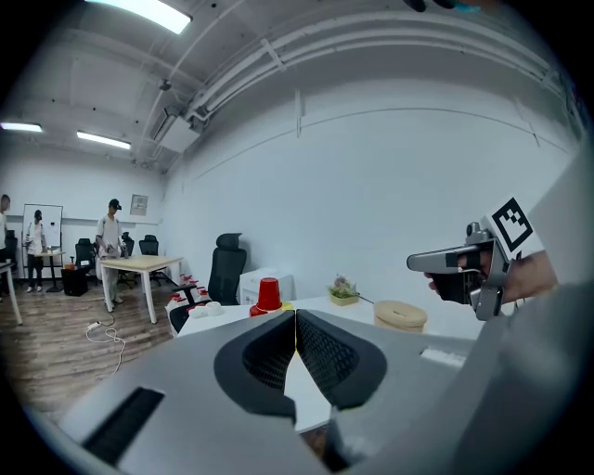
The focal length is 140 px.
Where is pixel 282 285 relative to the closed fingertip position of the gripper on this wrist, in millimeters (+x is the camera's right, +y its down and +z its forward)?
(-102, 289, 888)

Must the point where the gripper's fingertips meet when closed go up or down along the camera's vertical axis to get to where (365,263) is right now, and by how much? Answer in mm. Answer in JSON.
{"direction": "down", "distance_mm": 117}

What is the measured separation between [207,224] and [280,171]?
1327 mm

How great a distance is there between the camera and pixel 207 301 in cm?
127.0

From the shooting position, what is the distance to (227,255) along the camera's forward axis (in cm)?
127.2

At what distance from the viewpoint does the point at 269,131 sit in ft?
4.36

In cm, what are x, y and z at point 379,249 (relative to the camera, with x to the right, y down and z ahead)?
(54.9, 6.8, 84.2)

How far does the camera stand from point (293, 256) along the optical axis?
1139mm

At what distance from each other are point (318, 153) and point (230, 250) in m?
1.18

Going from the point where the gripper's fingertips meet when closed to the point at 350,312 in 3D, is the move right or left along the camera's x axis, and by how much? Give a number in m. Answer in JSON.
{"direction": "right", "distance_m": 0.263}

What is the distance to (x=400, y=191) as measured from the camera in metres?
0.78

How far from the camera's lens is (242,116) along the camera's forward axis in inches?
63.64

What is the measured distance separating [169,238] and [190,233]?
140.8 cm

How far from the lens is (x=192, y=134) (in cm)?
179.8

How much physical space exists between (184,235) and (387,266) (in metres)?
3.05

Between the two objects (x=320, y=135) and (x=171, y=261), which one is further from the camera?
(x=171, y=261)

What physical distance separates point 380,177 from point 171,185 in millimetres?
4585

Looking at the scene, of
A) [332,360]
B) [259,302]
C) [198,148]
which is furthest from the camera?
[198,148]

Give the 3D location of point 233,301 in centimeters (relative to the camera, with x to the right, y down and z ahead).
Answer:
(-54.0, 54.5, 111.0)

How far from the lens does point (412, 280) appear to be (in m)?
0.73

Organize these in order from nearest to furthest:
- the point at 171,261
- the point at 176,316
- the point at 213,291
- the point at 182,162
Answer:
1. the point at 176,316
2. the point at 213,291
3. the point at 171,261
4. the point at 182,162

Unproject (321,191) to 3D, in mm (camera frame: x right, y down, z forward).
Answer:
(202, -365, 1042)

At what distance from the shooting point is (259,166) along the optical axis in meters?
1.36

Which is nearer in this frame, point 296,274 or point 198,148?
point 296,274

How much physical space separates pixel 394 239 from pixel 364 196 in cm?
35.7

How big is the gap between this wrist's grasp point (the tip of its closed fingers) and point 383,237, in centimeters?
91.9

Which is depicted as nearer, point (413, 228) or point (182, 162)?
point (413, 228)
